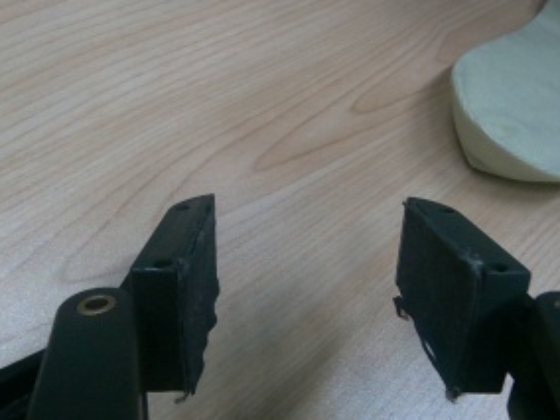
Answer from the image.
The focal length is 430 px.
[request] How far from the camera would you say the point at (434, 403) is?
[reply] 114mm
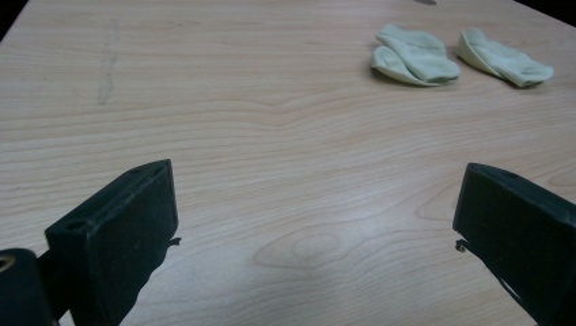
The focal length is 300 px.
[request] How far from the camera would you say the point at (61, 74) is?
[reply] 223mm
